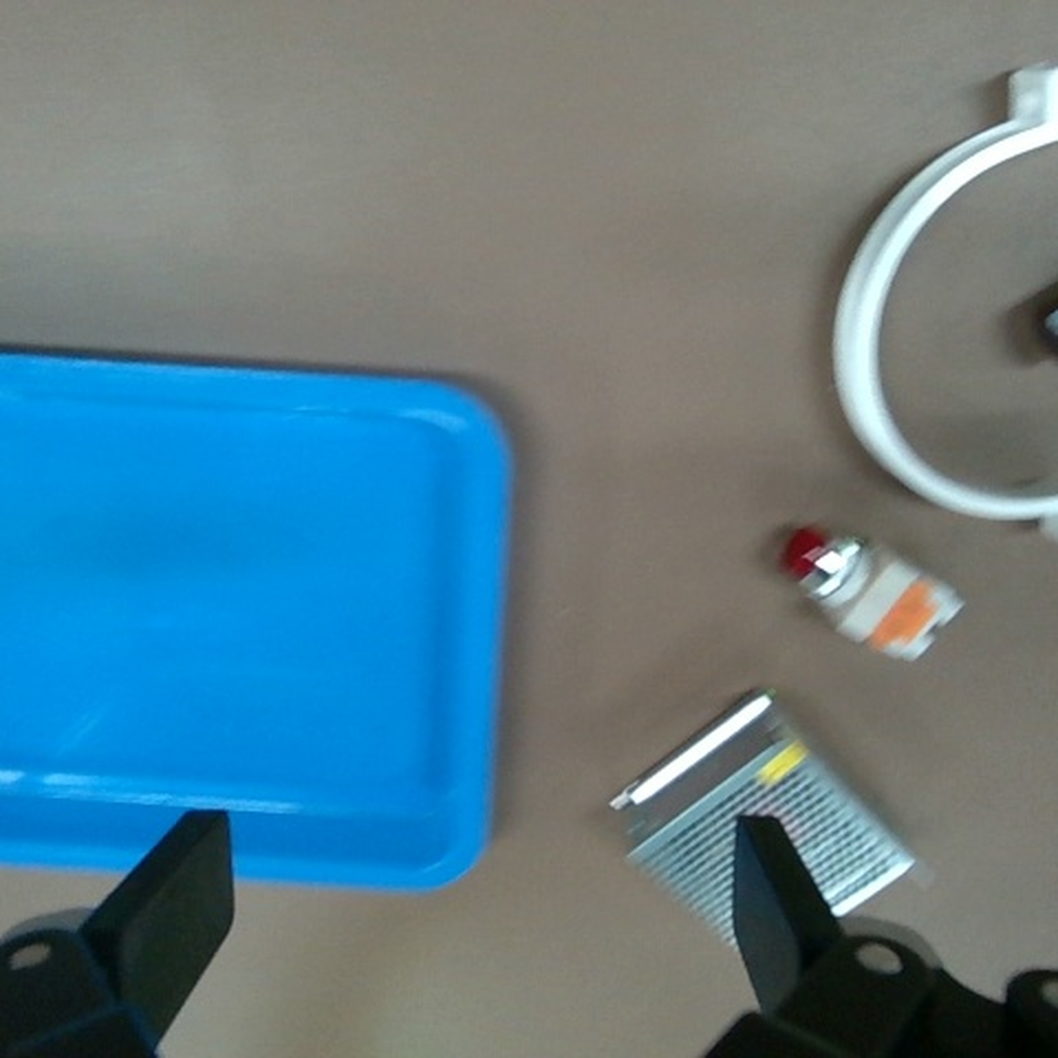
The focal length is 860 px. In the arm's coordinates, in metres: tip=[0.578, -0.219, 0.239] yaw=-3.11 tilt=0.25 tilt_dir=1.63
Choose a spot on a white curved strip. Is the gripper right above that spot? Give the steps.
White curved strip: at (1041, 89)
Going straight down, the gripper lands at: (506, 520)
Offset right in the picture: about 0.204 m
Offset up in the picture: about 0.163 m
Picture right, in the arm's axes = (cos(yaw), sin(yaw)) = (cos(-3.11), sin(-3.11)) = (-1.000, -0.032)
Picture up, in the arm's axes = (-sin(yaw), cos(yaw)) = (0.032, -1.000)
Move = offset right * picture right + offset up * picture up = 0.204 * (-1.000, -0.032) + 0.163 * (0.032, -1.000) = (-0.199, -0.170) m
Target = tip + move = (0.578, -0.219) + (-0.199, -0.170) = (0.379, -0.389) m
Length of the move = sqrt((-0.199)^2 + (-0.170)^2) = 0.262 m
Lined up (within 0.02 m)? 0.262 >= 0.02, so no
